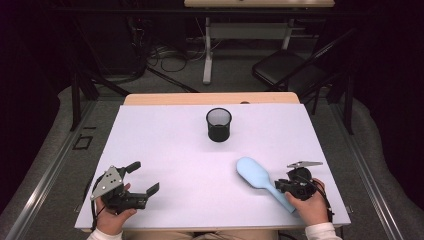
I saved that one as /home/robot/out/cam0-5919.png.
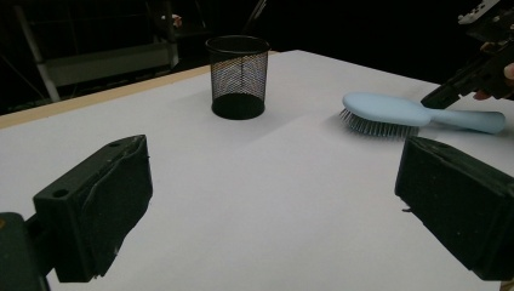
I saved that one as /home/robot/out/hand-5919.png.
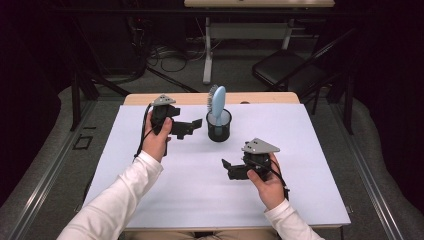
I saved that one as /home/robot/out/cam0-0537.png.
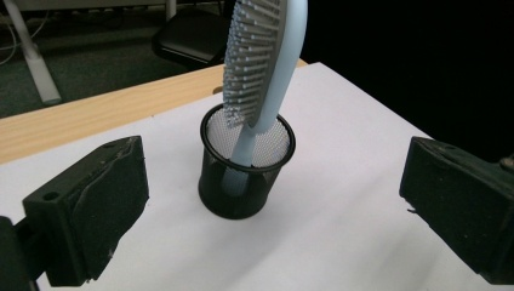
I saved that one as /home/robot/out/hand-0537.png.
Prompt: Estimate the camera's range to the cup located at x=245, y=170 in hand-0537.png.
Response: About 21.9 cm from the camera.

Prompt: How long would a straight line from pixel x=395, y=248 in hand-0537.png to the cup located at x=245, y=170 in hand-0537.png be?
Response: Just about 22.2 cm.

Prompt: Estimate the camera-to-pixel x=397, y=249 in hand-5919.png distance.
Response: Close to 21.5 cm.

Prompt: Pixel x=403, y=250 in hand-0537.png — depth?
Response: Roughly 31.1 cm from the viewpoint.

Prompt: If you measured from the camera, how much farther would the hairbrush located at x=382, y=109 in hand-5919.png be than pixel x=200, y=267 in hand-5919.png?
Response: by 15.2 cm

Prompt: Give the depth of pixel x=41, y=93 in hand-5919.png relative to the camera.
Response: I'd estimate 152.5 cm.

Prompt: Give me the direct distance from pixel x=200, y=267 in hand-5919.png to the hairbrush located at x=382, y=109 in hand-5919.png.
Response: My estimate is 29.3 cm.

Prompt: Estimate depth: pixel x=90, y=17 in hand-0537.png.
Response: I'd estimate 170.5 cm.

